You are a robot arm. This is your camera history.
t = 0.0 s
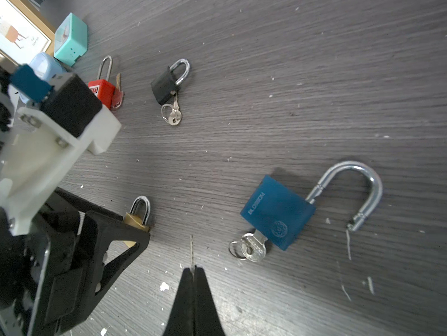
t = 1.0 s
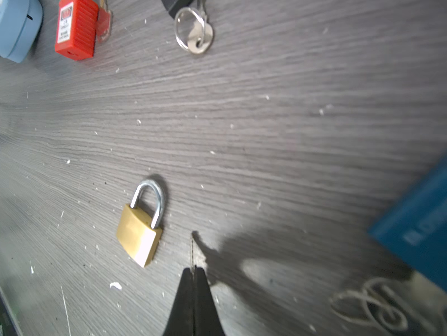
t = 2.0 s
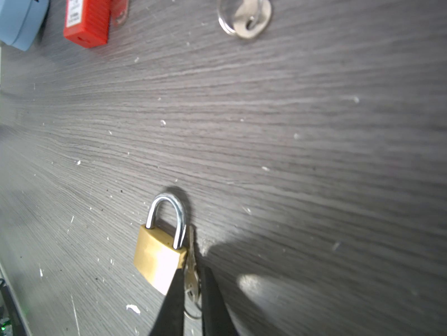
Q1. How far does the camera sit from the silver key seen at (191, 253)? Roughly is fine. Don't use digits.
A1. one hundred two millimetres

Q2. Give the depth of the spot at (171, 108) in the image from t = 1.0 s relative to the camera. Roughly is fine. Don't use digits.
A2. one hundred twenty-three millimetres

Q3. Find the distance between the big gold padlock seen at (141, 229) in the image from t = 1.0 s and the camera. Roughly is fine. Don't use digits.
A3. one hundred nineteen millimetres

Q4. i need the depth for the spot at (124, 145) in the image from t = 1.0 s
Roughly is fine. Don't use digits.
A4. one hundred forty-two millimetres

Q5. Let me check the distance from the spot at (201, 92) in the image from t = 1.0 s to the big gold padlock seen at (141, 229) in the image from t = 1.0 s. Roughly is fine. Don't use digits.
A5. ninety-two millimetres

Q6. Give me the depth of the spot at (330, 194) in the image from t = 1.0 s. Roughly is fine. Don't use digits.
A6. eighty-five millimetres

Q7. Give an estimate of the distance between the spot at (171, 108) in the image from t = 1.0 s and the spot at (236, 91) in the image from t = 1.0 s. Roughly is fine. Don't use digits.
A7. forty-six millimetres

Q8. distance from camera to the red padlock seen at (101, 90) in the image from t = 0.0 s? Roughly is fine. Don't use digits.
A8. two hundred forty-one millimetres

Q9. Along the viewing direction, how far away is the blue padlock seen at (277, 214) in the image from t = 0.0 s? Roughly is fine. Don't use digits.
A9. one hundred thirty-five millimetres

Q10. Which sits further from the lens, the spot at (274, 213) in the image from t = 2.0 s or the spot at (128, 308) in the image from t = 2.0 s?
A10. the spot at (128, 308) in the image from t = 2.0 s

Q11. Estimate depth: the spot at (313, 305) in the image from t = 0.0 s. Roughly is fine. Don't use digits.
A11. one hundred thirty-one millimetres

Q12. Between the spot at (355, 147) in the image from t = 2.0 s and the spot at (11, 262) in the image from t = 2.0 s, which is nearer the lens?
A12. the spot at (355, 147) in the image from t = 2.0 s

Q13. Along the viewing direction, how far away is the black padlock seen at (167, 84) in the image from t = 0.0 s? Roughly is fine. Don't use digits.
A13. two hundred one millimetres

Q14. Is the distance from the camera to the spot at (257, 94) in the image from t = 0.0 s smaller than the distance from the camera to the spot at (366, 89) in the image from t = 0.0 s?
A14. no

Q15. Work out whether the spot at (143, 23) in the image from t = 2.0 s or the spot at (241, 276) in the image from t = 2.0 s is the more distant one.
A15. the spot at (143, 23) in the image from t = 2.0 s

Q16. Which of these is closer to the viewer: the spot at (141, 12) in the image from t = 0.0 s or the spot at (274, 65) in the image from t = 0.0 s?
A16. the spot at (274, 65) in the image from t = 0.0 s

